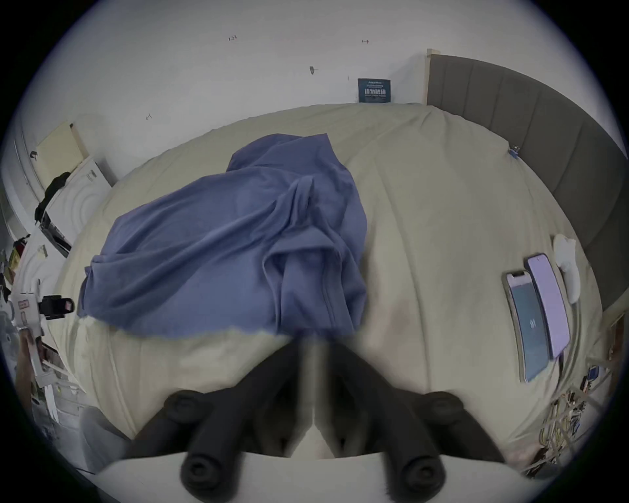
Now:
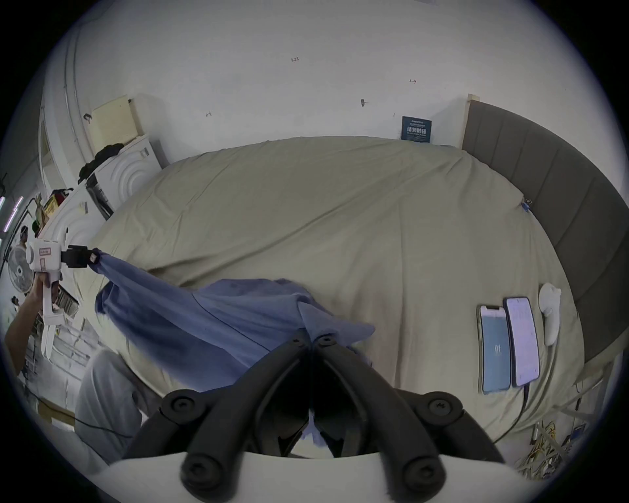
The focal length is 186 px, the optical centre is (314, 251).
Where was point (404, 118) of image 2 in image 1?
[360, 80]
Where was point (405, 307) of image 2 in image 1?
[420, 295]
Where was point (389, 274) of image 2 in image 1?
[388, 252]
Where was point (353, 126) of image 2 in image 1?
[305, 96]
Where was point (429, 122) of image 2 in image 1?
[388, 81]
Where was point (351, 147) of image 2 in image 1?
[304, 115]
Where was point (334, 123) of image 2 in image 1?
[283, 96]
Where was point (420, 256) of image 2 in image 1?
[421, 220]
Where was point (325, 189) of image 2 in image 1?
hidden
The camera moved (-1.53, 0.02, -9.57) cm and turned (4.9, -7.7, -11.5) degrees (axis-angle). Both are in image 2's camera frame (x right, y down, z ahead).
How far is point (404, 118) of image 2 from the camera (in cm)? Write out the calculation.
In image 1: (360, 80)
Lens distortion: too large to triangulate
Estimated depth ≈ 77.3 cm
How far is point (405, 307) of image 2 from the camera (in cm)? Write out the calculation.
In image 1: (420, 295)
Lens distortion: too large to triangulate
Estimated depth ≈ 24.2 cm
